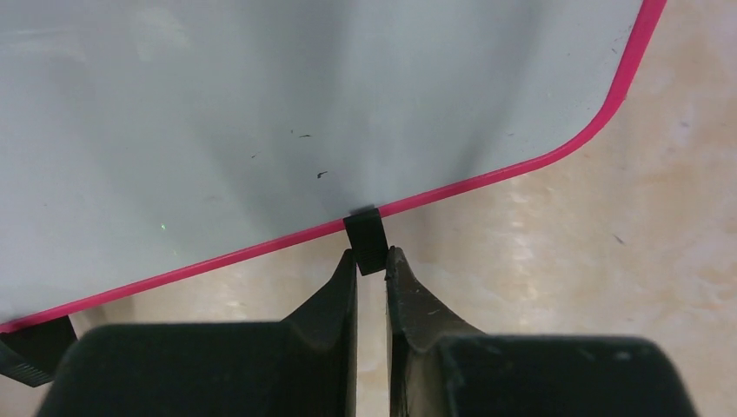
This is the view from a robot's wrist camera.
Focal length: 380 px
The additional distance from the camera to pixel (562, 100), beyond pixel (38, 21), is 3.1 cm.
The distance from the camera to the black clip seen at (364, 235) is 12.8 cm.
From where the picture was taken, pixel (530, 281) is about 17.4 cm away.
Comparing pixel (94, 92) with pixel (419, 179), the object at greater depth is pixel (419, 179).
